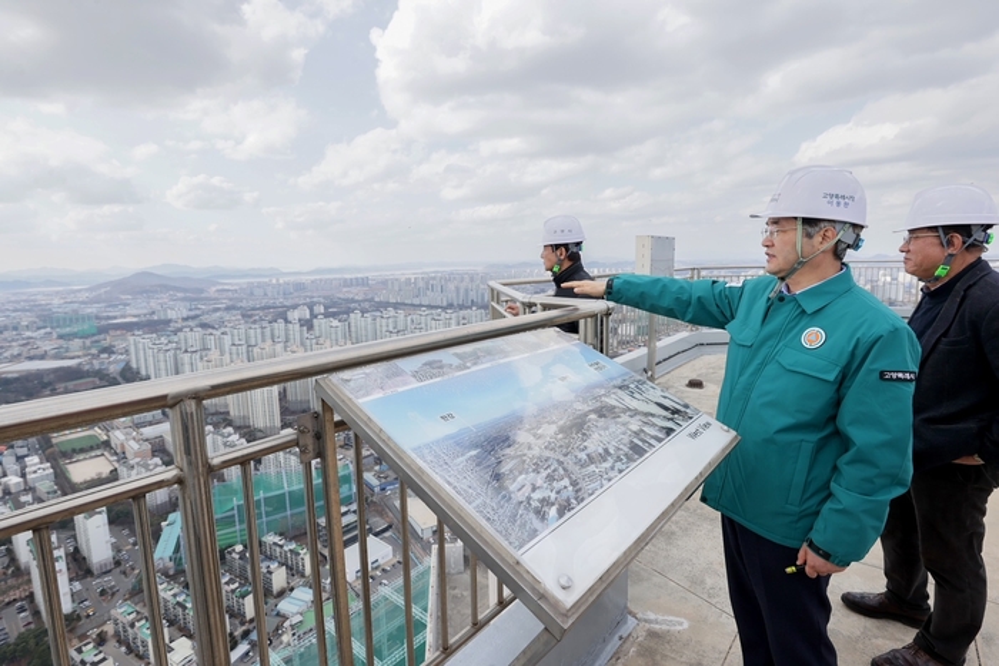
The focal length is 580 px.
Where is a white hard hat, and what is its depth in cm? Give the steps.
Position in the image: (819, 196)
Opposite edges: (749, 216), (866, 197)
Apparent span = √((866 - 749)² + (216 - 197)²) = 119 px
Real span ≈ 26.5 cm
Depth = focal length × real span / apparent span = 580 × 26.5 / 119 = 129.2 cm
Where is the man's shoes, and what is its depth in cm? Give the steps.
Position in the image: (882, 609)
Opposite edges: (844, 593), (922, 625)
Apparent span = √((922 - 844)² + (625 - 593)²) = 84 px
Real span ≈ 27.7 cm
Depth = focal length × real span / apparent span = 580 × 27.7 / 84 = 191.3 cm
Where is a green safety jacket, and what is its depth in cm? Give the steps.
Position in the image: (804, 404)
Opposite edges: (744, 284), (872, 544)
Apparent span = √((872 - 744)² + (544 - 284)²) = 290 px
Real span ≈ 62.9 cm
Depth = focal length × real span / apparent span = 580 × 62.9 / 290 = 125.8 cm
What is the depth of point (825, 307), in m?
1.284
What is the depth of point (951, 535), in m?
1.572
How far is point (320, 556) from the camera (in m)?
1.123
